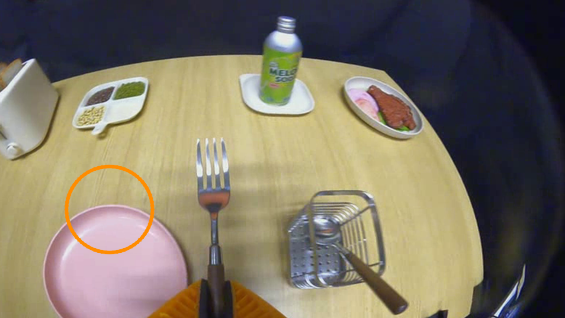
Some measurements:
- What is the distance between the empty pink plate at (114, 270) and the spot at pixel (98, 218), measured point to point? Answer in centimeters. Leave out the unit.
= 8.7
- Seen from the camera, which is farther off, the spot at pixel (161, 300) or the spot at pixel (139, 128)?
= spot at pixel (139, 128)
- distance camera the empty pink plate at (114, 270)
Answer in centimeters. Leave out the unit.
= 21.3
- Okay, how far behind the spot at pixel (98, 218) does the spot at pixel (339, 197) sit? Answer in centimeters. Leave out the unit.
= 11.3
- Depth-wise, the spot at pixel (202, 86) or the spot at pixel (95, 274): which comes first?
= spot at pixel (95, 274)
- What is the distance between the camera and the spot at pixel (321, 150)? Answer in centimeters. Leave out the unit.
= 41.1
